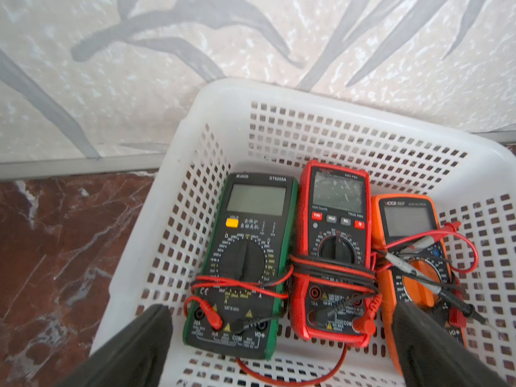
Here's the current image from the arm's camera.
Query: Relative to the green multimeter near (249,262), tell me if the white perforated basket near (345,129) is right or left in the image.
Result: right
Query: Looking at the picture, is the green multimeter near (249,262) down or up from the white perforated basket near (345,129)? Just say which.
Result: down
Query: Would the gripper fingertips overshoot the white perforated basket near (345,129) given a forward move of 50cm? Answer yes or no.
Result: Yes.
